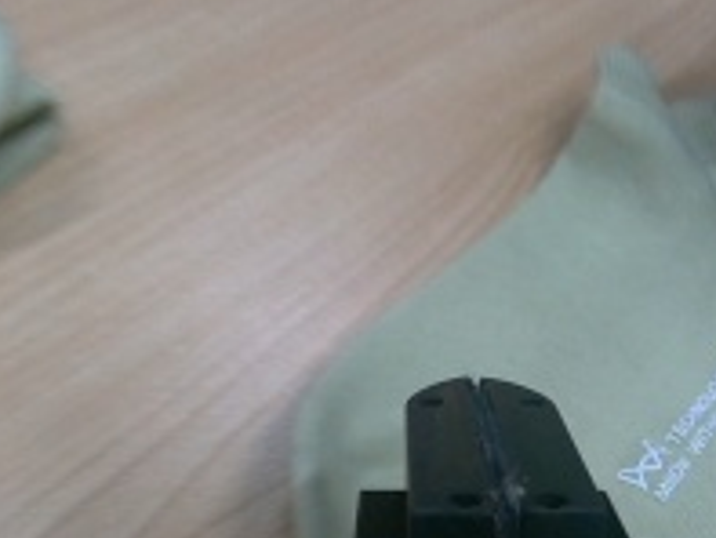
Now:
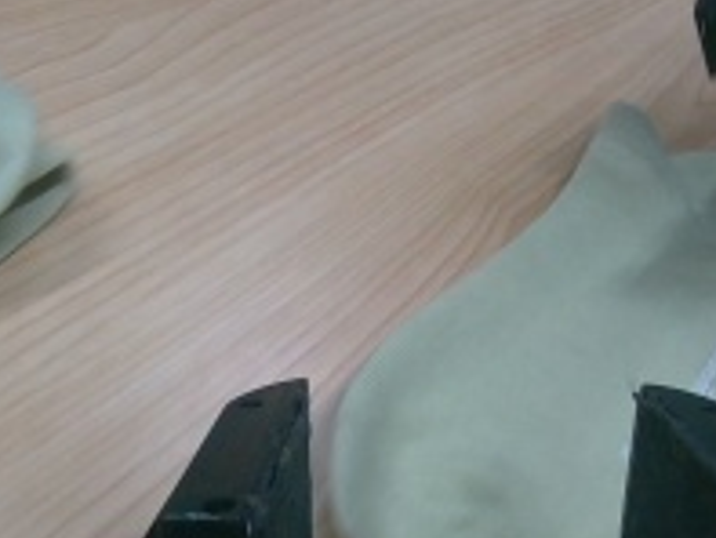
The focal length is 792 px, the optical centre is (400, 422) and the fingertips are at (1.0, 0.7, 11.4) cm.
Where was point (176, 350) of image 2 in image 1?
[165, 311]
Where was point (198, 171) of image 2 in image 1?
[199, 111]
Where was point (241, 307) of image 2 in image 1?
[239, 264]
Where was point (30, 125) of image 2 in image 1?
[6, 57]
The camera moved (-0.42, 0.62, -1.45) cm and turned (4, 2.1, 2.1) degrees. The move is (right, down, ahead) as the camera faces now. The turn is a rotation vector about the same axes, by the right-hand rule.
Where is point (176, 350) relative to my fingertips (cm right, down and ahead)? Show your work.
Same point in image 1: (165, 311)
Lens distortion: small
Without the rotation = (165, 311) rotated by (-4, -2.1, -2.1) degrees = (132, 375)
Shift in x = 132 - 176 = -44 px
Pixels from centre = 132 - 400 = -268 px
Depth = (focal length · move right - pixels from centre · move ahead) / shift = (792 · (-0.42) - (-268) · (-1.45)) / (-44) = (-332.64 - 388.6) / (-44) = -721.24 / (-44) = 16.4 cm
Right of the camera = (x - centre x) · depth / focal length = (176 - 400) · 16.4 / 792 = -4.6 cm
Down from the camera = (y - centre y) · depth / focal length = (350 - 422) · 16.4 / 792 = -1.5 cm
Offset = (right, down, depth) - fingertips = (-4.6, -1.5, 16.4) - (1.0, 0.7, 11.4) = (-5.6, -2.2, 5.0) cm
Between the fingers? no
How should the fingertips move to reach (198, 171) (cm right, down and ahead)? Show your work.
Same point in image 1: (199, 111)
Lens distortion: small
Without the rotation = (199, 111) rotated by (-4, -2.1, -2.1) degrees = (163, 178)
Shift in x = 163 - 198 = -35 px
Pixels from centre = 163 - 400 = -237 px
Depth = (focal length · move right - pixels from centre · move ahead) / shift = (792 · (-0.42) - (-237) · (-1.45)) / (-35) = (-332.64 - 343.65) / (-35) = -676.29 / (-35) = 19.3 cm
Right of the camera = (x - centre x) · depth / focal length = (198 - 400) · 19.3 / 792 = -4.9 cm
Down from the camera = (y - centre y) · depth / focal length = (171 - 422) · 19.3 / 792 = -6.1 cm
Offset = (right, down, depth) - fingertips = (-4.9, -6.1, 19.3) - (1.0, 0.7, 11.4) = (-5.9, -6.8, 7.9) cm
Between the fingers? no
